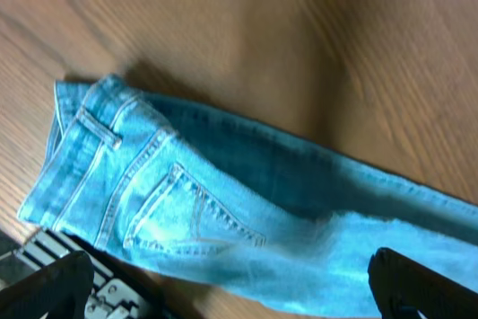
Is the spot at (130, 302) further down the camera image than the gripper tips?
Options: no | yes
yes
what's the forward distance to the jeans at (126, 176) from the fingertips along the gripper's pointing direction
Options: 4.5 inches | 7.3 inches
7.3 inches
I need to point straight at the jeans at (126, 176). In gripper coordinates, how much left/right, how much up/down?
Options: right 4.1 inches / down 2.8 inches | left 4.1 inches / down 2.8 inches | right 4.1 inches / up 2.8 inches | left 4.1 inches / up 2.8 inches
left 4.1 inches / down 2.8 inches
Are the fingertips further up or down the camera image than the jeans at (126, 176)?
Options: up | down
down
